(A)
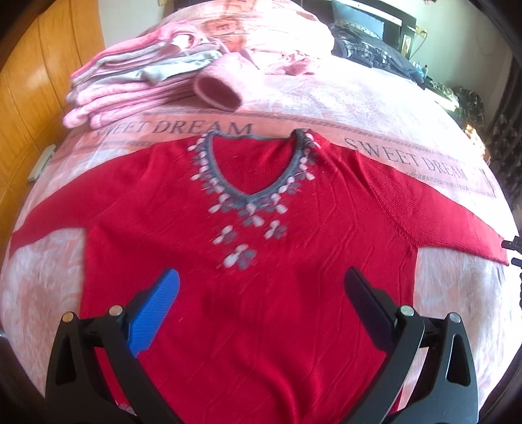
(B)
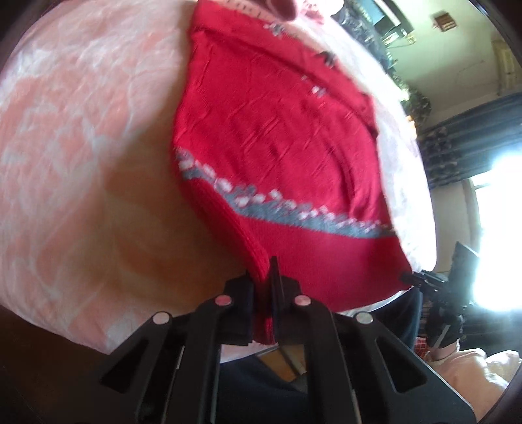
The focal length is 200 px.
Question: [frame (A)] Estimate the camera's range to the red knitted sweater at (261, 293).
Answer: Looking through the camera, the red knitted sweater at (261, 293) is about 0.187 metres away.

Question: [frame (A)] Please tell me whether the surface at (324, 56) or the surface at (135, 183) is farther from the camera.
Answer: Comparing the surface at (135, 183) and the surface at (324, 56), the more distant object is the surface at (324, 56).

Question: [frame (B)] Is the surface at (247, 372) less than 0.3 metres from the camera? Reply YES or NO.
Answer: YES

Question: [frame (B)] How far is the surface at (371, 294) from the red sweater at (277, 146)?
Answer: distance from the surface at (371, 294) to the red sweater at (277, 146) is roughly 0.246 metres

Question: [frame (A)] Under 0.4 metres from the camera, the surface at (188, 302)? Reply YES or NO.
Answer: YES

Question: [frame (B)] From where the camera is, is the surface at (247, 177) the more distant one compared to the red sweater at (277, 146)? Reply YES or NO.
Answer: NO

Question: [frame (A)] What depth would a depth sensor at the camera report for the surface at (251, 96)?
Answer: The depth at the surface at (251, 96) is 0.408 metres.

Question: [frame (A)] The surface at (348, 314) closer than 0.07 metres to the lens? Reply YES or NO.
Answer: NO

